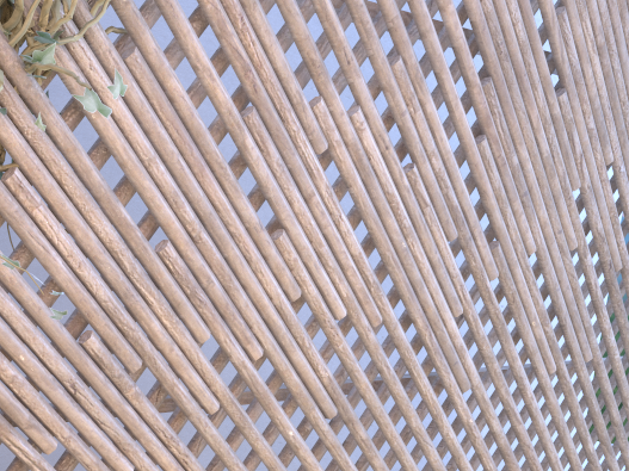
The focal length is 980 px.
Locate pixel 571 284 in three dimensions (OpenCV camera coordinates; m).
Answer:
(0.73, 0.14, 3.10)

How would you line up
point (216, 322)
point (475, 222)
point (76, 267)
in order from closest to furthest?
point (76, 267) → point (216, 322) → point (475, 222)

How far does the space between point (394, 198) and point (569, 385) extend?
3.30ft

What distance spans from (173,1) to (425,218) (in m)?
0.83

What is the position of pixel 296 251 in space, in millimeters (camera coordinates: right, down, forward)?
(-37, 31, 2296)

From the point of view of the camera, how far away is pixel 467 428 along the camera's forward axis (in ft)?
9.16

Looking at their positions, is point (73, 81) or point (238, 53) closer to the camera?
point (73, 81)

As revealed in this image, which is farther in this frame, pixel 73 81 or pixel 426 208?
pixel 426 208

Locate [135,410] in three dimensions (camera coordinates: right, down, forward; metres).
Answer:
(-0.35, 0.31, 1.98)

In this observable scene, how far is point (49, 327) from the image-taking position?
71.8 inches

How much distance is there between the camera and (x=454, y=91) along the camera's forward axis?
2624 millimetres

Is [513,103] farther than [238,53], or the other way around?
[513,103]

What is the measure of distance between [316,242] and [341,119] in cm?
24

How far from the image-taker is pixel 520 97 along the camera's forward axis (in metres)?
2.82

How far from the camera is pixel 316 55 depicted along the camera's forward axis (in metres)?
2.29

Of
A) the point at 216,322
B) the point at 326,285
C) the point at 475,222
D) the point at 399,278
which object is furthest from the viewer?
the point at 475,222

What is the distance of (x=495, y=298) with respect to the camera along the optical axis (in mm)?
2823

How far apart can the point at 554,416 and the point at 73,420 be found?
1737 millimetres

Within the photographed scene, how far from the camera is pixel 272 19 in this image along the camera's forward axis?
389 cm

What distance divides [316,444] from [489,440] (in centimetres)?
73

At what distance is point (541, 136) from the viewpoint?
9.53ft

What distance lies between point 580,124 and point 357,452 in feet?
5.47

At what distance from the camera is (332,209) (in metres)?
2.35
